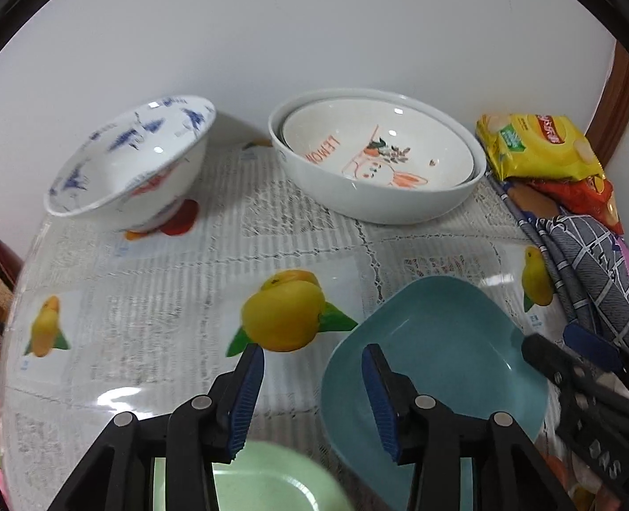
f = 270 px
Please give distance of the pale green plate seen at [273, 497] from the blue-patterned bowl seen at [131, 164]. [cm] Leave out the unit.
33.6
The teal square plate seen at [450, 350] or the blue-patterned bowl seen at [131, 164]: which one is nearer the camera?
teal square plate
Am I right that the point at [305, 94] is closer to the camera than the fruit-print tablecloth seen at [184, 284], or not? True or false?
False
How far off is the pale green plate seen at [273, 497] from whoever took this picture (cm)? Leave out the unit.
9.7
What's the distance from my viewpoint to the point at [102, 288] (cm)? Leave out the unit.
19.0
